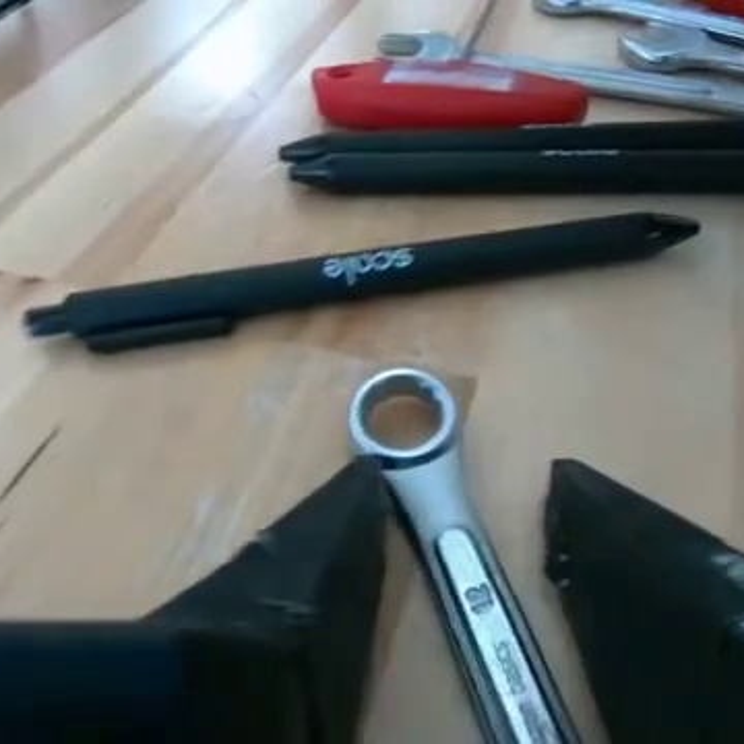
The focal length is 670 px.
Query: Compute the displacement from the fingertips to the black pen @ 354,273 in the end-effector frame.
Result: Left 21 millimetres / up 28 millimetres / forward 34 millimetres
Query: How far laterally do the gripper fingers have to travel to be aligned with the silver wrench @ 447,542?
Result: Left 5 millimetres
